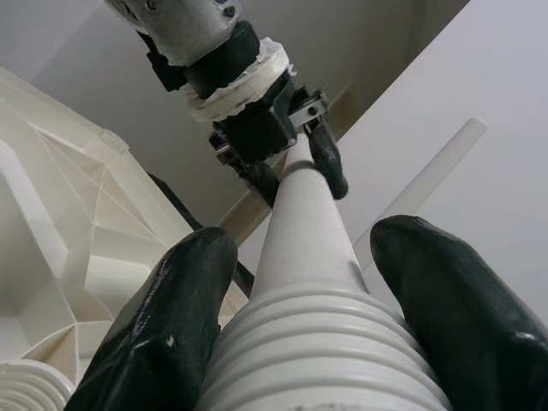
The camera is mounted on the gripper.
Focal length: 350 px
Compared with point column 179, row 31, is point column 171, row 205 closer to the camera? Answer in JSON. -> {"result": false}
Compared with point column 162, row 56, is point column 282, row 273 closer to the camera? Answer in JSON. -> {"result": true}
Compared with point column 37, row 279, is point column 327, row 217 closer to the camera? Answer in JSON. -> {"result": true}
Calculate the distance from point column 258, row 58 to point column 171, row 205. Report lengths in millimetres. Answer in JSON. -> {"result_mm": 486}
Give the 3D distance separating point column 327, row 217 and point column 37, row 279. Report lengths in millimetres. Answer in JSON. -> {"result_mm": 194}
